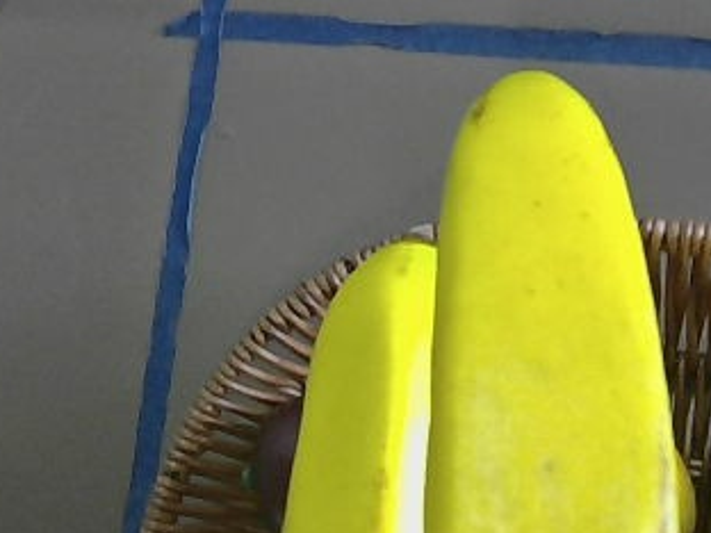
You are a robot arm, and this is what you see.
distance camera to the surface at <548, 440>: 4.3 inches
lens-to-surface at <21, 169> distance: 15.3 inches
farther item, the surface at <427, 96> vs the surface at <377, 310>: the surface at <427, 96>
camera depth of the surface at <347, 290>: 8.5 inches
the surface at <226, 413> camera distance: 12.2 inches
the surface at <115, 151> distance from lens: 14.9 inches
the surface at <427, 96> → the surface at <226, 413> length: 4.8 inches
